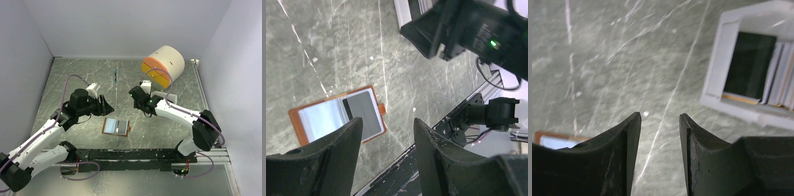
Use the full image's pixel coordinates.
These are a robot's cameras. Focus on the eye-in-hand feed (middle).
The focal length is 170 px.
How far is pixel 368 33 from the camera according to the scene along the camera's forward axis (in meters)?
0.36

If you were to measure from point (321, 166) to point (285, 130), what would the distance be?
0.753 feet

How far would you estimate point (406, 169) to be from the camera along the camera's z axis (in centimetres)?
39.6

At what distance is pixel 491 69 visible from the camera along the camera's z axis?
705 millimetres

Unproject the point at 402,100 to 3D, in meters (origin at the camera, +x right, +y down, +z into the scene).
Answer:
(0.013, 0.005, 0.401)

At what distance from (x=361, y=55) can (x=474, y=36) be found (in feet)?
0.71

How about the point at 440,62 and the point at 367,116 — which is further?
the point at 440,62

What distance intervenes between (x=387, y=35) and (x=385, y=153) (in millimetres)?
261

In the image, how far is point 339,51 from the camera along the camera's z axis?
1.046ft

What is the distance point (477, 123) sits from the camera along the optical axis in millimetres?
512

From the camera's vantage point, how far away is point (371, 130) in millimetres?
333

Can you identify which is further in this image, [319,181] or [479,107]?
[479,107]

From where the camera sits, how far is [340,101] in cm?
30.7

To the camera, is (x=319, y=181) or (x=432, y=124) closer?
(x=319, y=181)

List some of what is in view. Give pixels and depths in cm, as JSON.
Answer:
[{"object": "card holder", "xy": [336, 119], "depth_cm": 29.8}, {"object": "grey marbled table", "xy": [342, 47], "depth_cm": 32.3}, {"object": "grey card", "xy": [360, 110], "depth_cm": 32.3}, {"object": "white tray", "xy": [408, 5], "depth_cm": 41.5}]

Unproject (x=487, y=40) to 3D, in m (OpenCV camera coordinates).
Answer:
(0.103, -0.066, 0.196)

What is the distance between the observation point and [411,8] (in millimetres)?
416

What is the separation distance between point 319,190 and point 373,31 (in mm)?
343
